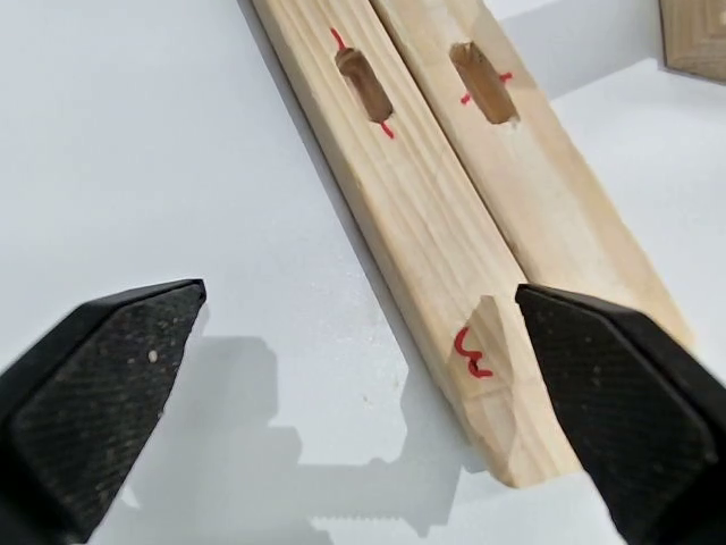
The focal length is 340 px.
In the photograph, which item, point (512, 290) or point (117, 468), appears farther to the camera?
point (512, 290)

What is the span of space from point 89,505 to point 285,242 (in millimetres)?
95

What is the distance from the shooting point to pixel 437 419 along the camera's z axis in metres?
0.122

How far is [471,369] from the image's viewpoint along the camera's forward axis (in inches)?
4.22

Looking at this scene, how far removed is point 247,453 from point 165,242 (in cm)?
8.4

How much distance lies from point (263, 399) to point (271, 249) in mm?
56

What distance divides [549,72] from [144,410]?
202mm

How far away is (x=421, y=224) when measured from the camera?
4.62 inches

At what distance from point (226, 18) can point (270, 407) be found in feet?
0.555

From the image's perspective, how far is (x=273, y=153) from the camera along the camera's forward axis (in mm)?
143

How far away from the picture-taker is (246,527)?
0.113 metres

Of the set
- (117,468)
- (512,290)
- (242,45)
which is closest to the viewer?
(117,468)

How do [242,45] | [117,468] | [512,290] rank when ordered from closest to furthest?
[117,468], [512,290], [242,45]

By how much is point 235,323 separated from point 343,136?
7.8cm

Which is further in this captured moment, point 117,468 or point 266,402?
point 266,402

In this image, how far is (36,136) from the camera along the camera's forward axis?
14.0 centimetres

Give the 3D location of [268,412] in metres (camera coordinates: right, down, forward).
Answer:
(-0.032, 0.046, 0.120)

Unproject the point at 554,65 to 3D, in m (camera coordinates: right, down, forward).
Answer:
(0.091, -0.101, 0.162)

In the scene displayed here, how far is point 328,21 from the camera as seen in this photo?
0.135m

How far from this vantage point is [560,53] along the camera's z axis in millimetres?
163

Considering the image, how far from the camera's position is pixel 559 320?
0.261 ft

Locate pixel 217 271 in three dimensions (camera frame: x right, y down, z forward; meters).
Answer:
(-0.055, -0.003, 0.131)
